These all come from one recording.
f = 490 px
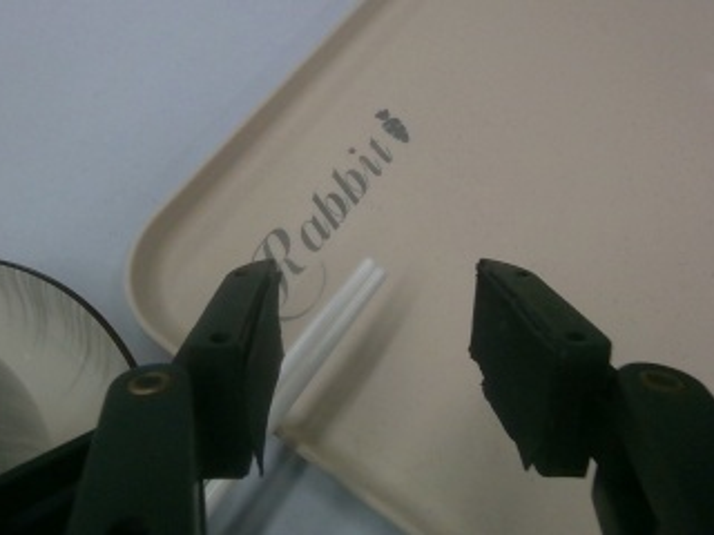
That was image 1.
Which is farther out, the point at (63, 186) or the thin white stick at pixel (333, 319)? the point at (63, 186)
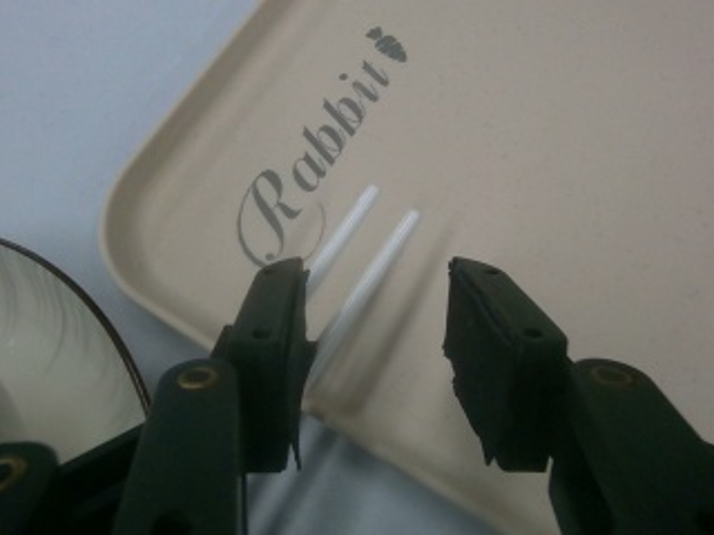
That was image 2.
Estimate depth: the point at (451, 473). 12.7 cm
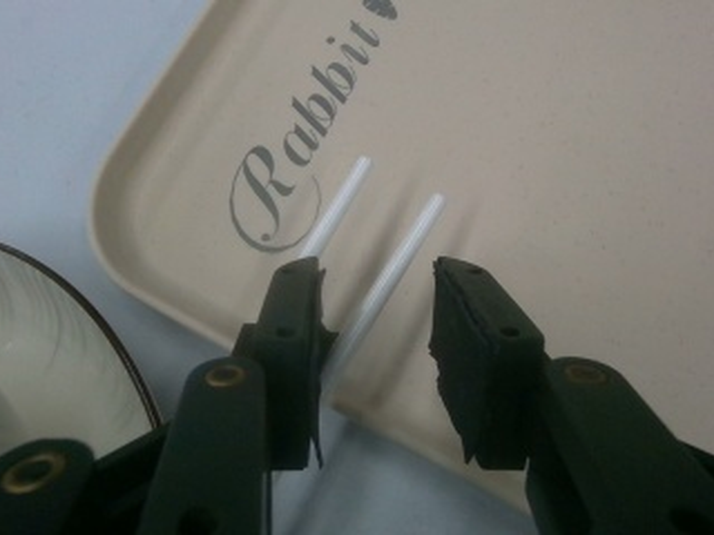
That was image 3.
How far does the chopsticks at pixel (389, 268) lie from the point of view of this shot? 14.3 cm
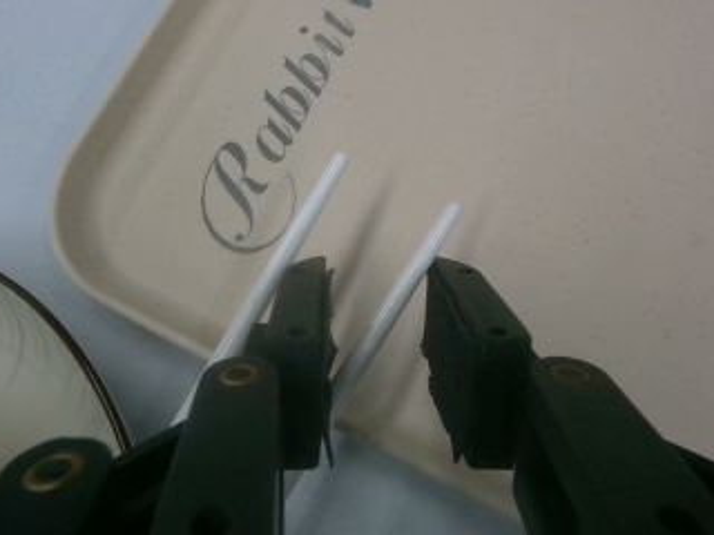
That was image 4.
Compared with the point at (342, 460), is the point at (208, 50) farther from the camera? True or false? true
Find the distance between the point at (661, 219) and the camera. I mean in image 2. 15.4 cm
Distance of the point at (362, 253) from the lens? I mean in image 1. 18.2 cm
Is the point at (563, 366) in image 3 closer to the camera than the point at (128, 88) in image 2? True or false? true
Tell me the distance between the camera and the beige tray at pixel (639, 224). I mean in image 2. 15.3 cm
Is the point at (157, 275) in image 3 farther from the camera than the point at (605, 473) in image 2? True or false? true
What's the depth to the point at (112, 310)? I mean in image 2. 15.3 cm
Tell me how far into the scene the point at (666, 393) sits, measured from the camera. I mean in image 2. 13.6 cm
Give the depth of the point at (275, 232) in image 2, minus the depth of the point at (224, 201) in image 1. -3.4 cm
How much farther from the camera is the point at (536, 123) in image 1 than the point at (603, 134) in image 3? 5.8 cm
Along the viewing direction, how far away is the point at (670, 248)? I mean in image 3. 13.9 cm
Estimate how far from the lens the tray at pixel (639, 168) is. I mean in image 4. 14.1 cm
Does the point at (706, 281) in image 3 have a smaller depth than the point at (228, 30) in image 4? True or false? true
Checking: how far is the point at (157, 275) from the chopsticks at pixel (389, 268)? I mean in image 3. 7.1 cm
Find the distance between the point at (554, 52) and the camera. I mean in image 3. 15.8 cm
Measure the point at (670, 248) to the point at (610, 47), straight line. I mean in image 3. 6.7 cm
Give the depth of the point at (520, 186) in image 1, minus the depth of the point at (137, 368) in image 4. 5.8 cm
